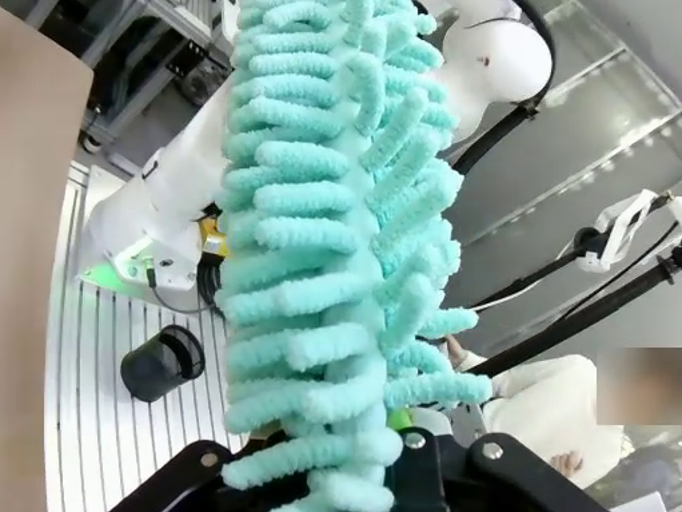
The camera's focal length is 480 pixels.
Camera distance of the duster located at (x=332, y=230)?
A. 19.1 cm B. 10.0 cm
B
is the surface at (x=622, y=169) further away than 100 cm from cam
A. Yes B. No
A
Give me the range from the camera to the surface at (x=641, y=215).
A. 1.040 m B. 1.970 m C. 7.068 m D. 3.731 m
A
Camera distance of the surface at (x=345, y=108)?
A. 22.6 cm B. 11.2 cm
B
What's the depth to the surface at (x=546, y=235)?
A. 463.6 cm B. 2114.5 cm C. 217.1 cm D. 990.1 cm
C
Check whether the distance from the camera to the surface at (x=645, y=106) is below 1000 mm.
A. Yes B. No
B
